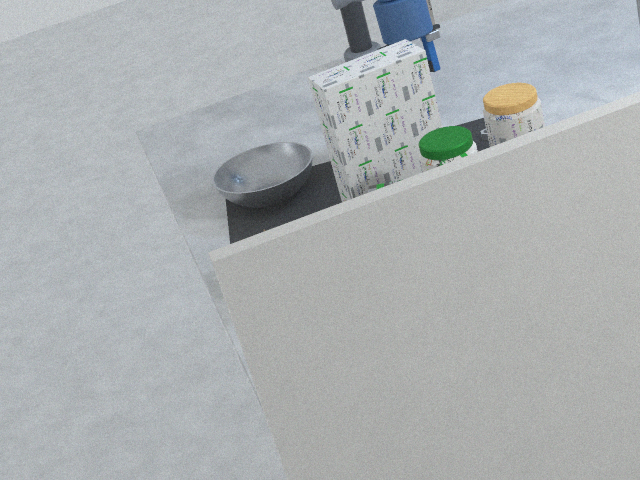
Operator: Distance, the box at column 376, row 116 to the bowl at column 264, row 174, in feet?
Robot: 1.0 ft.
Operator: Distance, the spot at column 192, row 22 to the spot at column 166, row 10, in feet?
Robot: 1.0 ft.
Operator: Distance, the spot at column 382, row 22 to the spot at column 313, row 231, in feet?
Robot: 2.6 ft.
Operator: Distance, the spot at column 242, row 183 to the spot at column 318, row 142, in feet?
Robot: 0.6 ft.
